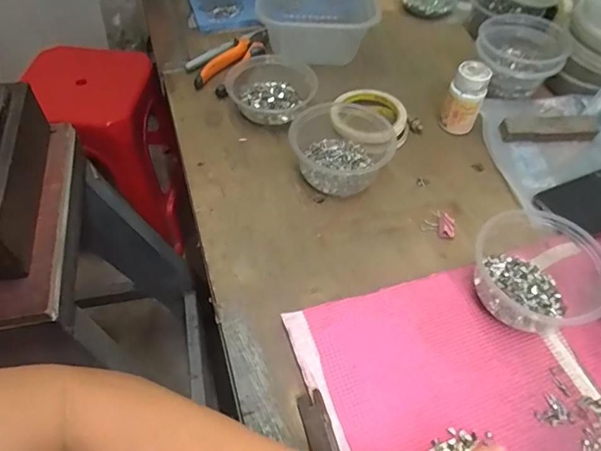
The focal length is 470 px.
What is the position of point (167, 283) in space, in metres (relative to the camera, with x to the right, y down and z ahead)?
(-0.283, 0.124, 0.995)

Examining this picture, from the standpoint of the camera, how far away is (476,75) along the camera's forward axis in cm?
55.5

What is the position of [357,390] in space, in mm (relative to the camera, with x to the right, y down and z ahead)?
(48, 141, 397)

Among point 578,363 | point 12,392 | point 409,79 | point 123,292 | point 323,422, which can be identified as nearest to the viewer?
point 12,392

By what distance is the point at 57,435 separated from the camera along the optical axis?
0.31 meters

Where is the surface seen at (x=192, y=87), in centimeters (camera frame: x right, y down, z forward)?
(-14.9, -18.9, 64.2)

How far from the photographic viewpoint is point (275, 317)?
0.44 metres

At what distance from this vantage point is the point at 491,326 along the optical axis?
43.3 centimetres

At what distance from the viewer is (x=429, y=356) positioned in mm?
414

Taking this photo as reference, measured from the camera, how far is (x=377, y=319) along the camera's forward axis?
43.6 centimetres

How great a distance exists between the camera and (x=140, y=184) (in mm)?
1166

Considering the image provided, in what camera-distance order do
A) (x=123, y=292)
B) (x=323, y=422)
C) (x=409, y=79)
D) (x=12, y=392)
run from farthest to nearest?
(x=123, y=292) > (x=409, y=79) > (x=323, y=422) > (x=12, y=392)

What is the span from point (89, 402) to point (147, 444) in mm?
55

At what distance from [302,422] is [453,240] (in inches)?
9.92

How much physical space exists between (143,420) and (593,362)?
38.0cm

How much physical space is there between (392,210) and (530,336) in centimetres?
18.6

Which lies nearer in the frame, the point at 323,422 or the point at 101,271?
the point at 323,422

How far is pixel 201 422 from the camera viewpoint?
0.33 metres

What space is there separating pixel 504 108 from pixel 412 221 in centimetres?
25.2

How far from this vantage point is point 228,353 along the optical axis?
42.9cm

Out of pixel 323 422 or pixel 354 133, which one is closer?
pixel 323 422

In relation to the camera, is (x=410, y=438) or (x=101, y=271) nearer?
(x=410, y=438)

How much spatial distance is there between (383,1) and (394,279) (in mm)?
552
